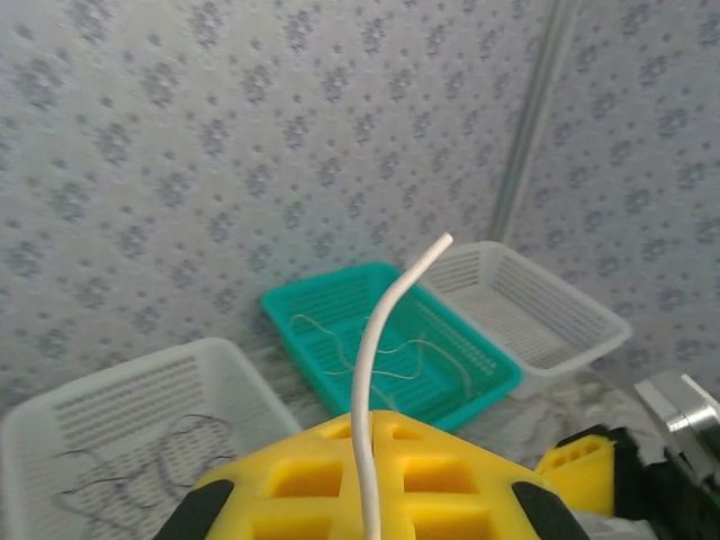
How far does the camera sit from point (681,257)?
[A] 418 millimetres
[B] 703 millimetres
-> B
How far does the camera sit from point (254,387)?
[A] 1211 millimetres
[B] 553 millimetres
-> B
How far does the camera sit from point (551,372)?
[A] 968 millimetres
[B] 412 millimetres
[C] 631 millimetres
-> C
